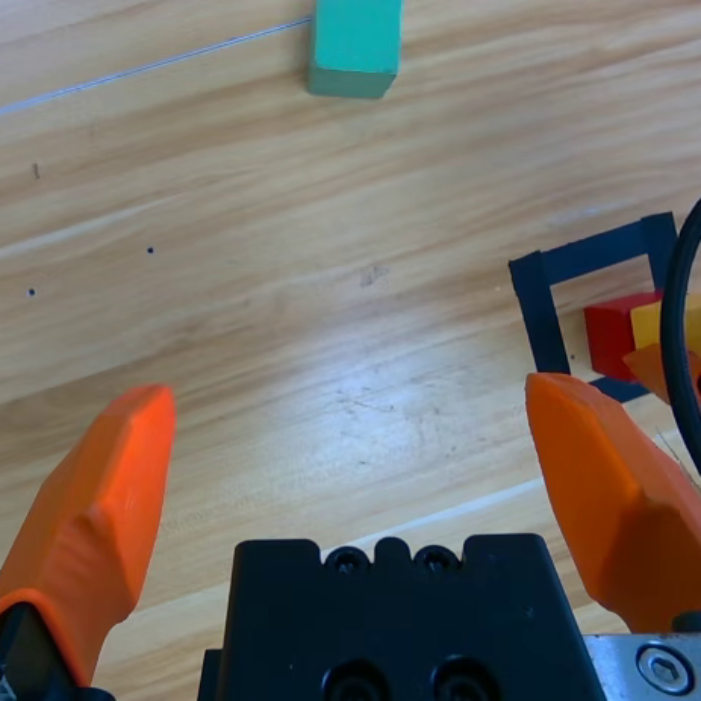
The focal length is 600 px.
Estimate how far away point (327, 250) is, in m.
0.329
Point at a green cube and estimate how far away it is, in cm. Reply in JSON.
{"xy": [358, 46], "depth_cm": 27.7}
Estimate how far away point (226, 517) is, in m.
0.344
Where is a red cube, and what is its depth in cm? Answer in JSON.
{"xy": [619, 338], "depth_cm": 31.8}
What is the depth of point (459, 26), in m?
0.319
